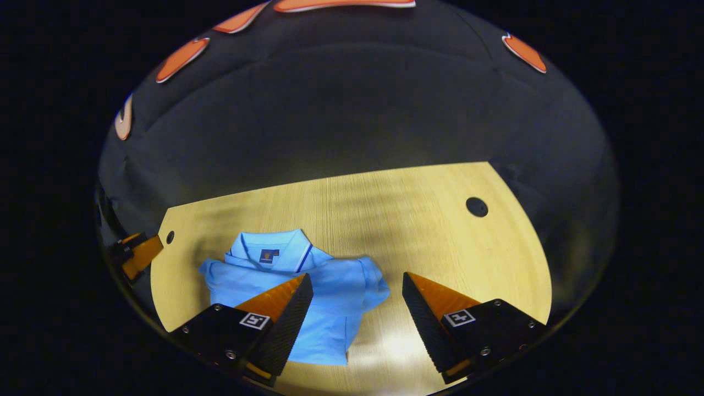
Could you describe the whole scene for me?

A light blue polo shirt with a collar lies on a pale wooden table that has dark round spots near its far corners. Two black and orange gripper fingers reach in from the bottom of the view. Behind the table is a dark surface with some orange shapes along the top, all seen through a wide fisheye lens.

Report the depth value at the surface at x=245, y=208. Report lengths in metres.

0.370 meters.

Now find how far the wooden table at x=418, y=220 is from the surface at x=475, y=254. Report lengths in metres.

0.133 meters.

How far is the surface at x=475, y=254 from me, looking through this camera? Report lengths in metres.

0.242 meters.

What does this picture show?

It shows a gripper's view of a light blue polo shirt lying on a light wooden table in front of a dark backdrop.

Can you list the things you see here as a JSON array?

["light blue polo shirt", "wooden table", "black and orange gripper fingers", "dark backdrop with orange shapes"]

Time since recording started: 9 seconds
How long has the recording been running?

The recording has been running for 9 seconds.

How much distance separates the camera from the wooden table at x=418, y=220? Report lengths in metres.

0.307 meters.

